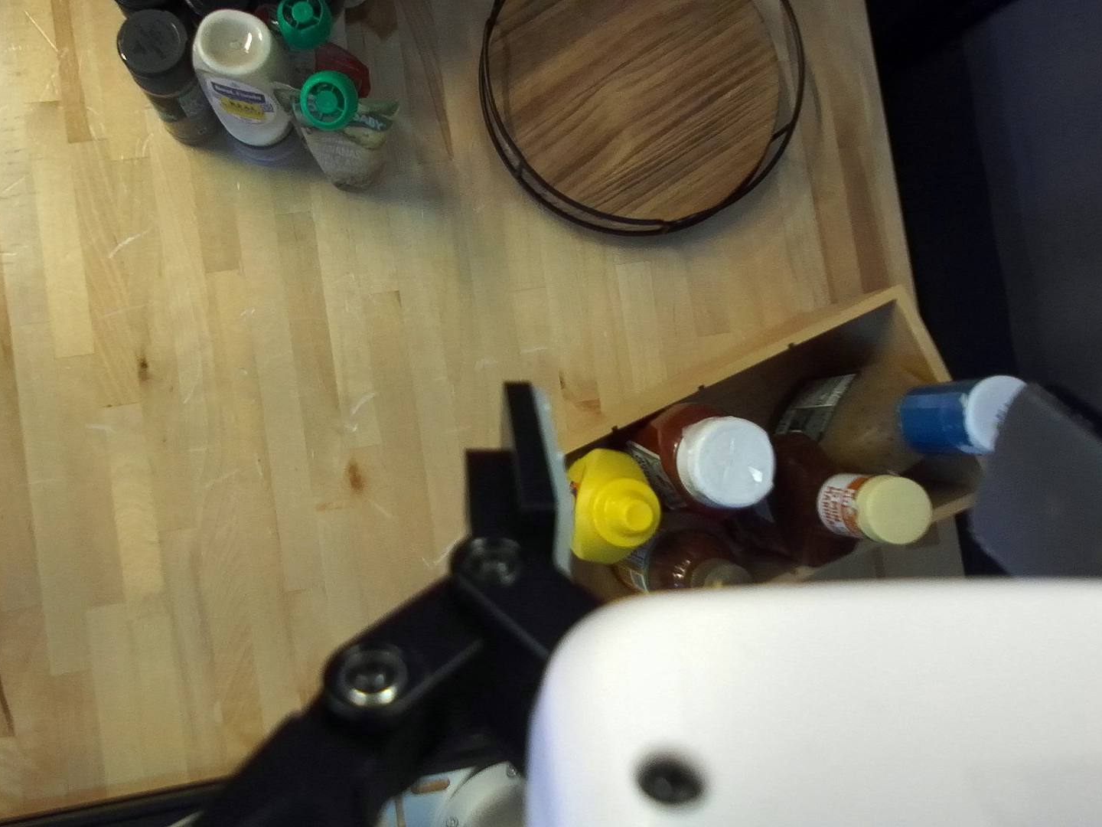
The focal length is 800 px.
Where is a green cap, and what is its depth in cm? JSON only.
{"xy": [330, 93], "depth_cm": 45.5}
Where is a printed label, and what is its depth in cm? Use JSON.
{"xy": [839, 489], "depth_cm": 44.5}
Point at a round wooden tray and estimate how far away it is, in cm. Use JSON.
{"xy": [630, 87], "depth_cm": 60.4}
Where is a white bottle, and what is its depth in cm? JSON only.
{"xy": [242, 58], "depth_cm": 47.4}
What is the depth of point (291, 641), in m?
0.584
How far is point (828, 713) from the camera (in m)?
0.075
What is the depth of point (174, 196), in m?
0.596
